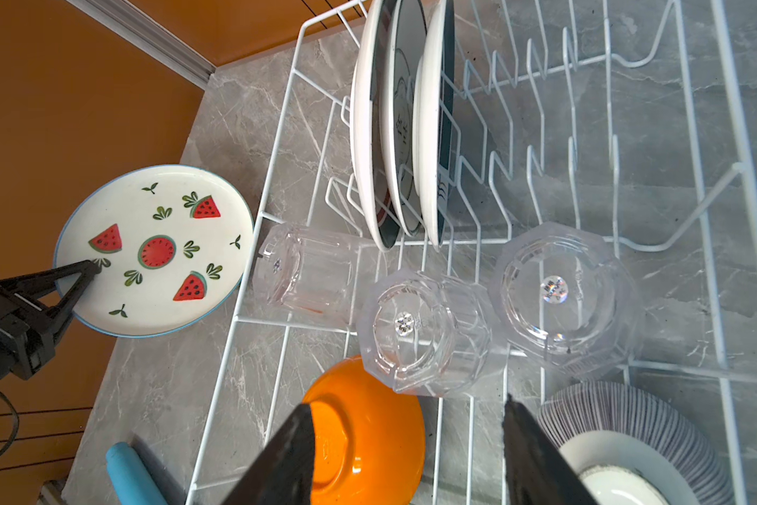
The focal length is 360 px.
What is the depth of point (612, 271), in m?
0.170
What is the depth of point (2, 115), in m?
0.528
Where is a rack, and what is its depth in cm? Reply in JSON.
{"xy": [521, 73], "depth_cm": 36.2}
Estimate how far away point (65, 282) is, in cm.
38.6
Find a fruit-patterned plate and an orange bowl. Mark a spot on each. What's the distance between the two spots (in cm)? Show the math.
Fruit-patterned plate: at (162, 227), depth ≈ 46.3 cm
Orange bowl: at (368, 422), depth ≈ 25.1 cm
Gap in the image plane ≈ 31.4 cm
Depth gap = 46.3 − 25.1 = 21.2 cm
Straight-line distance = √(gap in the image plane² + depth gap²) = √(31.4² + 21.2²) = 37.9 cm
